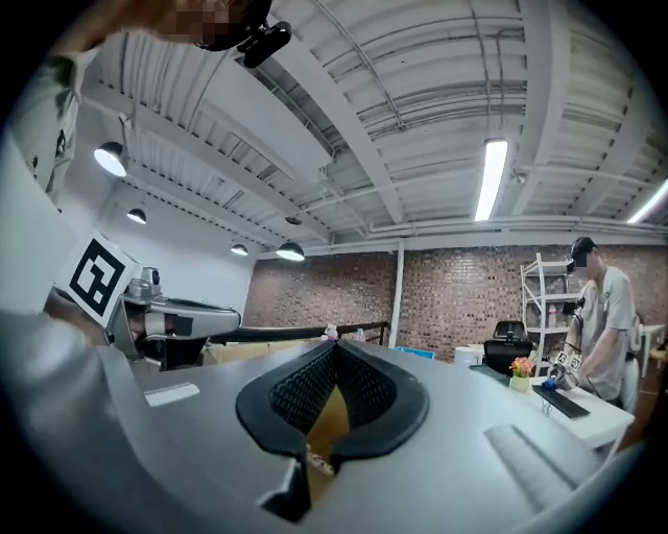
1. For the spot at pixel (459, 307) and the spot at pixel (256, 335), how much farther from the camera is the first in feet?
4.4 feet.
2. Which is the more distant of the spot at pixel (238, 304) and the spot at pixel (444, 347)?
The spot at pixel (238, 304).
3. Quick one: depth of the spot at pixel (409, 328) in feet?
8.1 feet.
